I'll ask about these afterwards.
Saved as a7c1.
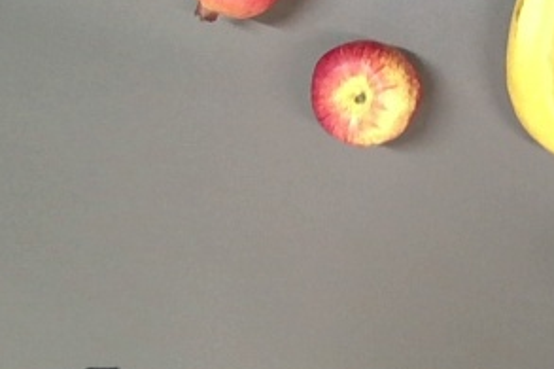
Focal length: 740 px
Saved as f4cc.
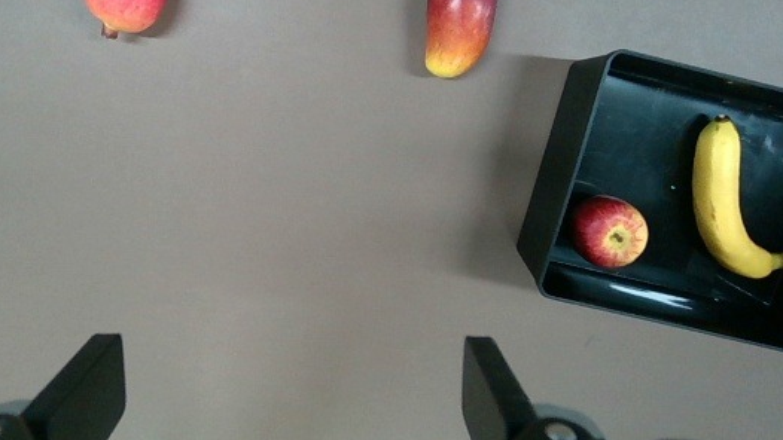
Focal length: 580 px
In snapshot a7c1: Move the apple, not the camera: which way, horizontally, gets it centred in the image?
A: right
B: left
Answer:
B
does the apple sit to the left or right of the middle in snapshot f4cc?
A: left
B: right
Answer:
B
